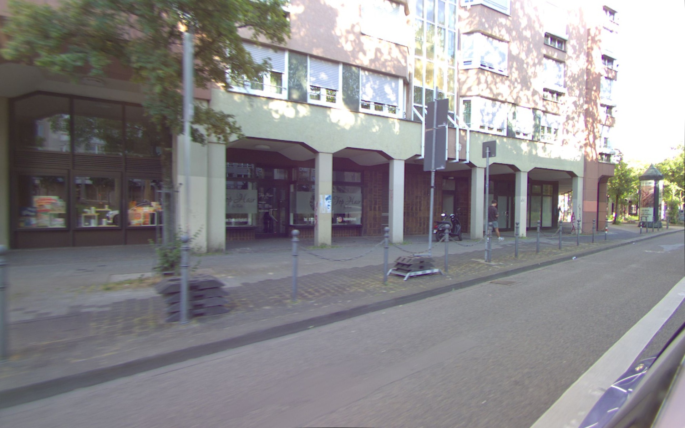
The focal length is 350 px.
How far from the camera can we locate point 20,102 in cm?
1175

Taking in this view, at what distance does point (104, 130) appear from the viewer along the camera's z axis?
53.1 ft

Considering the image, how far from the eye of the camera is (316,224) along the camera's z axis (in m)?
12.0

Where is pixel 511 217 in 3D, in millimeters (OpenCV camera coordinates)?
(10219, 411, 20847)

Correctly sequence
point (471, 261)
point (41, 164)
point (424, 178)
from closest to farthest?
point (471, 261) → point (41, 164) → point (424, 178)

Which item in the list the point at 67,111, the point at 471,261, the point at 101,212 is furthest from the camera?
the point at 67,111

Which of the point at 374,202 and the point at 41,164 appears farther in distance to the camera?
the point at 374,202

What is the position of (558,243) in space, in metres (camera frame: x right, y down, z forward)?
(8.78, 1.29, 14.12)

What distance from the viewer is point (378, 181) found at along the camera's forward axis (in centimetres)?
1600

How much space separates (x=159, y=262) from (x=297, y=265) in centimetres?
290

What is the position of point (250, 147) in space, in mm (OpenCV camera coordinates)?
(-3244, -2218, 13080)

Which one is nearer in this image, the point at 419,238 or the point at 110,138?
the point at 419,238

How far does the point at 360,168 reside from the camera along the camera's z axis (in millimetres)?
15445

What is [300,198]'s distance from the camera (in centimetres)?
1409

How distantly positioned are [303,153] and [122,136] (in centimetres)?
582

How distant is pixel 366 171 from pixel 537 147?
8.94 metres

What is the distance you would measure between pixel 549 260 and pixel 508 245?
2775 millimetres

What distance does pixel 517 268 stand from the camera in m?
8.71

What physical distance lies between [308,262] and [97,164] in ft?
25.3

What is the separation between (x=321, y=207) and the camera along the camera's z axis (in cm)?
1190

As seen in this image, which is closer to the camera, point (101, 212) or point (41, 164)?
point (41, 164)

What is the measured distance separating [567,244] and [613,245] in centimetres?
235

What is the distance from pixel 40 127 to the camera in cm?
1625
